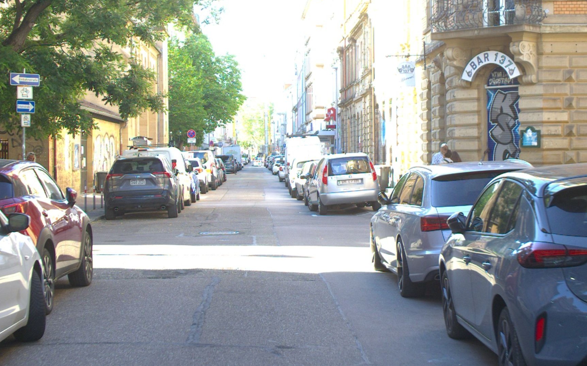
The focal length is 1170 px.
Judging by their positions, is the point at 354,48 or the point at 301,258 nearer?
the point at 301,258

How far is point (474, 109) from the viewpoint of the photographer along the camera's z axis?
31.1 m

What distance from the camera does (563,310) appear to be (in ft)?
22.4

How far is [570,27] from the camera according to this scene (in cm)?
2917

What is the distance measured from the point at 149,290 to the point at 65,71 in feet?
58.9

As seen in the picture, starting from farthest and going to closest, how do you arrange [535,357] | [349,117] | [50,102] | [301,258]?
[349,117]
[50,102]
[301,258]
[535,357]

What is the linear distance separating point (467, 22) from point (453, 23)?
172 centimetres

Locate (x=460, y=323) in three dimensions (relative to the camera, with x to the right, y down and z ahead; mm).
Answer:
(1410, 1180, 9906)

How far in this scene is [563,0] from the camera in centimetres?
2939

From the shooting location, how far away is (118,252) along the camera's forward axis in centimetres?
1842

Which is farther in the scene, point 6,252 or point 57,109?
point 57,109

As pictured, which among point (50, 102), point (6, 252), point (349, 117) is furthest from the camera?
point (349, 117)

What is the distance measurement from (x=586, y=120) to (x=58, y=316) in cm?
2080

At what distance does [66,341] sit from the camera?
9.71 metres

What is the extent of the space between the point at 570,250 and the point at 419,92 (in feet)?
115

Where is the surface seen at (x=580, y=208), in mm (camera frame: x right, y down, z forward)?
(1734, 154, 7088)

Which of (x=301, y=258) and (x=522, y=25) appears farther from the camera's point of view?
(x=522, y=25)

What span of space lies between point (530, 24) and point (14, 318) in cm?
2300

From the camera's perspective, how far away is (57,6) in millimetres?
30038

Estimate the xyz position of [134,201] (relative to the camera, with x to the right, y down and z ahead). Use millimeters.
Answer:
(-4033, 455, 29539)

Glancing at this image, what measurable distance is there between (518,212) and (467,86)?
2385cm

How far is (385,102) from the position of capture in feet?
178

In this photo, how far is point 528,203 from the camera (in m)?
7.68
